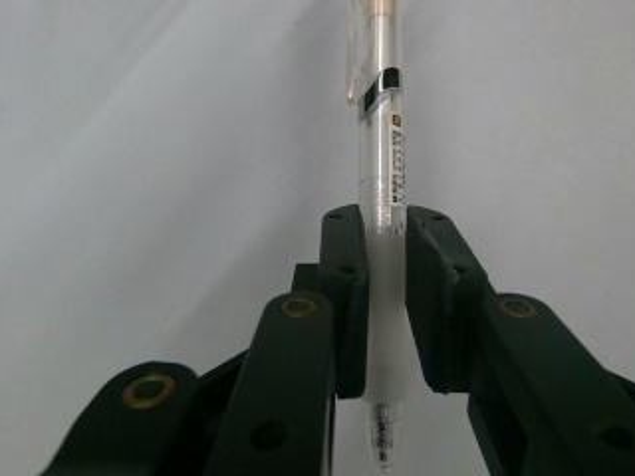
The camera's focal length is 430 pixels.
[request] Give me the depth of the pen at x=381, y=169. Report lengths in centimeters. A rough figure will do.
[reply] Approx. 10 cm.
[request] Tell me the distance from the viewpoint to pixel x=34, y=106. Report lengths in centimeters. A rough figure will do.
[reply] Approx. 15 cm.
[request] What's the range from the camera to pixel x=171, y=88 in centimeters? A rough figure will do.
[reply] Approx. 15 cm.
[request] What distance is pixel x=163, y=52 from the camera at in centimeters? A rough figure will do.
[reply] Approx. 15 cm.
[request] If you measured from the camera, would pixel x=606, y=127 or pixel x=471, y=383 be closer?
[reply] Pixel x=471, y=383.
